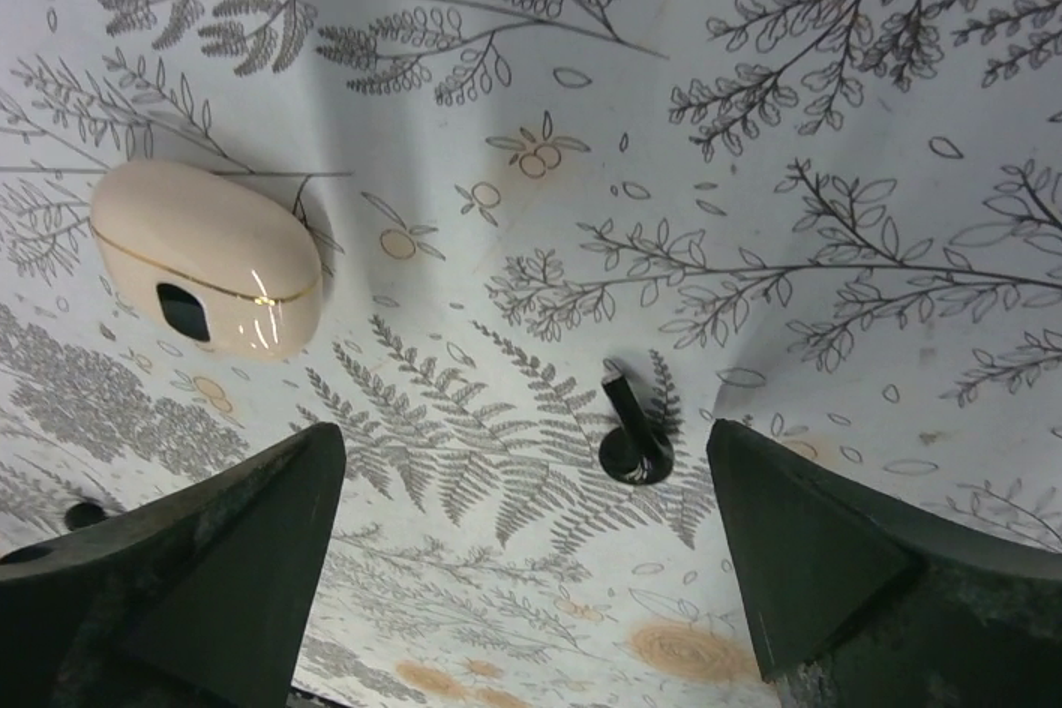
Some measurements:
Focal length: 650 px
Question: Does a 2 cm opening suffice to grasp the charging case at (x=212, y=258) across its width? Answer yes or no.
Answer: no

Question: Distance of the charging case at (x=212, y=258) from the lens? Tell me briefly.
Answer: Around 14 cm.

